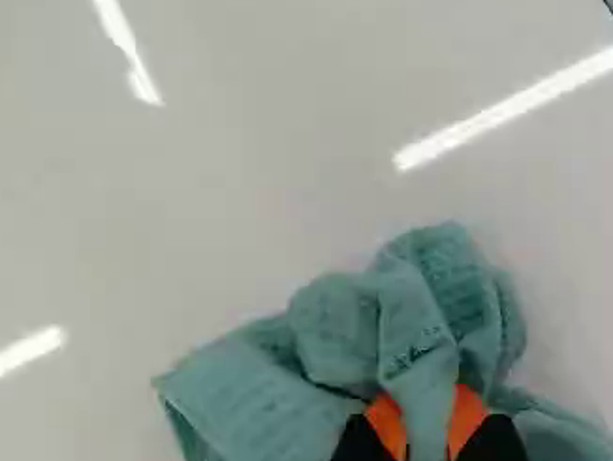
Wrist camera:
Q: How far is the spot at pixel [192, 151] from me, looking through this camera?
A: The photo places the spot at pixel [192, 151] at a depth of 26.2cm.
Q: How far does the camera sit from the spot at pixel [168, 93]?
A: Along the camera's viewing axis, the spot at pixel [168, 93] is 27.6cm out.
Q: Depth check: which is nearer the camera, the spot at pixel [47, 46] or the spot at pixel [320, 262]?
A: Comparing the spot at pixel [47, 46] with the spot at pixel [320, 262], the nearer to the camera is the spot at pixel [320, 262].
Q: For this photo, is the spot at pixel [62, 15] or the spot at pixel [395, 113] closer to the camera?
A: In the depth comparison of the spot at pixel [62, 15] and the spot at pixel [395, 113], the closer one is the spot at pixel [395, 113].
